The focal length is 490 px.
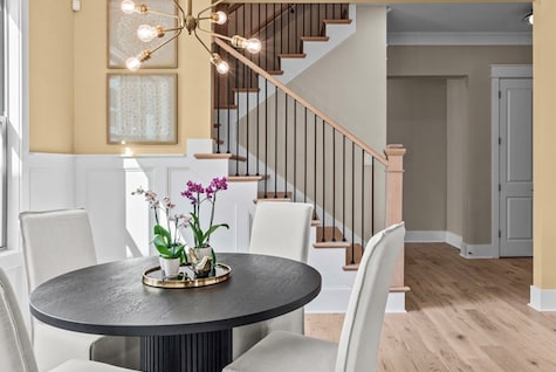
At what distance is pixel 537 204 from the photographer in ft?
13.1

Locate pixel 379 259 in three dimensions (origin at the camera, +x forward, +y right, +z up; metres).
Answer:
(1.57, 0.33, -0.24)

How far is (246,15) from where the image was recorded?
19.5 feet

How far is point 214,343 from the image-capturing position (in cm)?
188

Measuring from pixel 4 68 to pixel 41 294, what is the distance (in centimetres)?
210

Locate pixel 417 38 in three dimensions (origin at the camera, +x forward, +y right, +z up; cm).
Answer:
(647, 187, 199)

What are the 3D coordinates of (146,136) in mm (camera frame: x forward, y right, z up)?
(4110, -1071, 408)

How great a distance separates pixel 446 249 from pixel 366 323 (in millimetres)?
5944

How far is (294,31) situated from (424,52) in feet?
6.29

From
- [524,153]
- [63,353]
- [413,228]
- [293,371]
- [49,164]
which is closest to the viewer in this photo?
[293,371]

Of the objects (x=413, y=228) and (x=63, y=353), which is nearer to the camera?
(x=63, y=353)

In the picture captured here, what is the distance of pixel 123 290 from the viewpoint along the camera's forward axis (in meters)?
1.87

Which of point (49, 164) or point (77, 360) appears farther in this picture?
point (49, 164)

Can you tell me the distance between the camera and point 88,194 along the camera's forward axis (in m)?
4.12

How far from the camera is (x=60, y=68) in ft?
12.9

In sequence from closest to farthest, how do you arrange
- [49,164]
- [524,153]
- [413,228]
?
1. [49,164]
2. [524,153]
3. [413,228]

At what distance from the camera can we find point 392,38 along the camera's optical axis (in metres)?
6.50

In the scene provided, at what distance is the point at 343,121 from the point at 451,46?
2272 millimetres

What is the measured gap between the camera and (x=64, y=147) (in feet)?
13.2

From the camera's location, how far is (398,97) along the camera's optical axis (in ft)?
25.1

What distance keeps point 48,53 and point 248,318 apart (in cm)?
304

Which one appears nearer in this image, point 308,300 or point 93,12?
point 308,300

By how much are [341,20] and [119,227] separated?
315 centimetres
